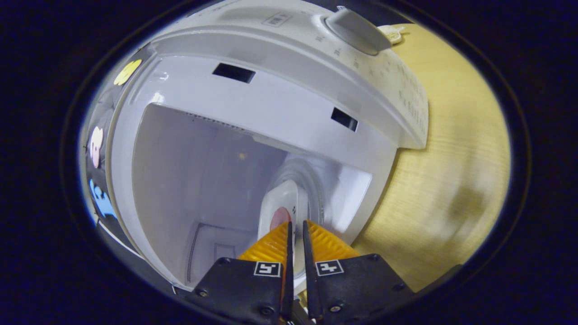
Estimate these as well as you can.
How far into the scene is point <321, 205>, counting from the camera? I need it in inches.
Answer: approximately 6.0 inches
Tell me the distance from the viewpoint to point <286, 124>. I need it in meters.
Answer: approximately 0.084 meters
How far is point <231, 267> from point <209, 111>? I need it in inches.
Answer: approximately 3.9 inches
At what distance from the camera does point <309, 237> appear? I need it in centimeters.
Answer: approximately 10.2 centimeters
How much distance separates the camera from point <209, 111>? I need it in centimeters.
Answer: approximately 6.7 centimeters
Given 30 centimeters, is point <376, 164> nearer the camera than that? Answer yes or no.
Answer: yes
